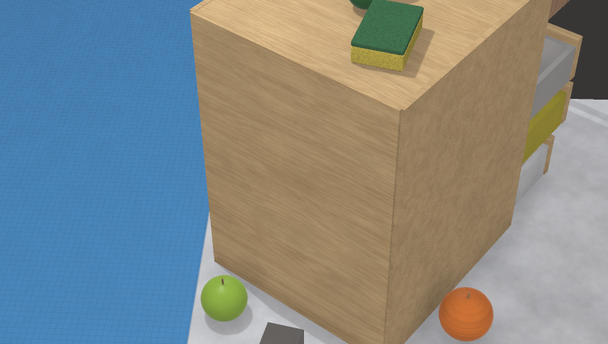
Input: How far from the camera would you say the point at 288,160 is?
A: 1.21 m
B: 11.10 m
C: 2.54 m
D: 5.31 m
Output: A
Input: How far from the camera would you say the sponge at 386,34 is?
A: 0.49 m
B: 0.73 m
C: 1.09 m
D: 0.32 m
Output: C
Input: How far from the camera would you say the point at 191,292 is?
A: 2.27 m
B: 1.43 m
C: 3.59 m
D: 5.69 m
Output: A
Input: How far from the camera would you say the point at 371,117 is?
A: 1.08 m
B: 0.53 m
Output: A
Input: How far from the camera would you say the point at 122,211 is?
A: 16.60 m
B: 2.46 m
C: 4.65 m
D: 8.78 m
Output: B
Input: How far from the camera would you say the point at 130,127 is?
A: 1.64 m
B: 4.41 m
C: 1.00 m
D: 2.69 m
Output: D
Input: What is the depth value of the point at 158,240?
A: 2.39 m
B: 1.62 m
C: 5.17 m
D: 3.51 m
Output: A
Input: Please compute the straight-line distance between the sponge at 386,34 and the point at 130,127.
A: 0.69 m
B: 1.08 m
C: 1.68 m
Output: C
